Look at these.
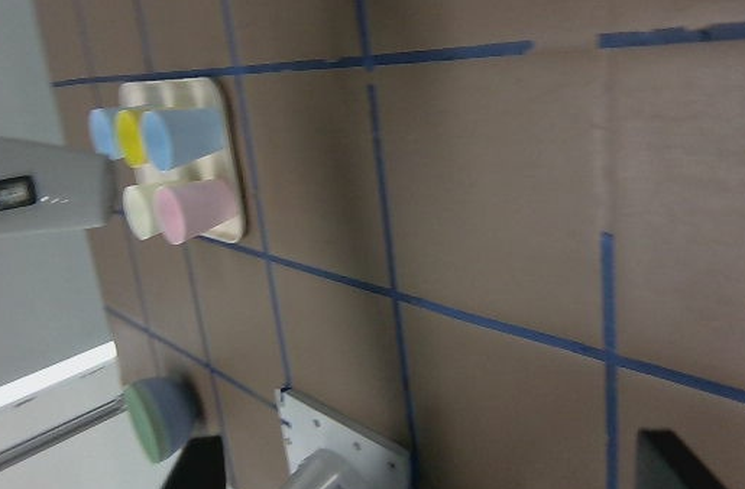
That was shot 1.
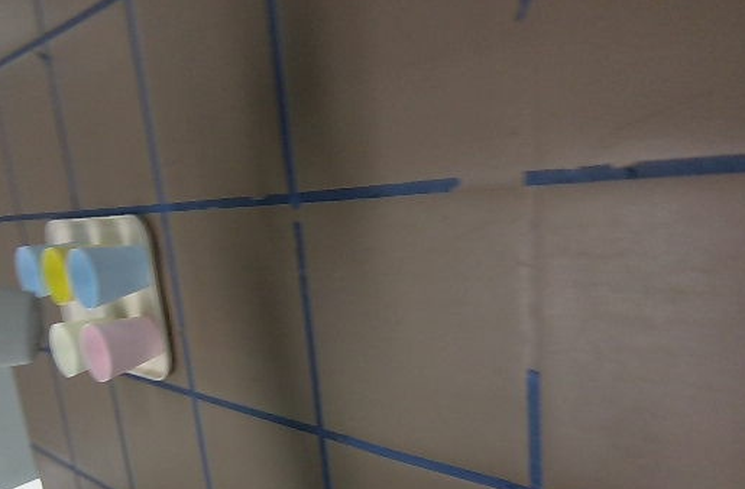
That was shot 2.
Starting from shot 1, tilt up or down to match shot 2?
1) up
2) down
1
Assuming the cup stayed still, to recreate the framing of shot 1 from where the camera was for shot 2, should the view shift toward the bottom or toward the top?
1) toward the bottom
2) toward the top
1
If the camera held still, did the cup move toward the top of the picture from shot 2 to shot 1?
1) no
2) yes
2
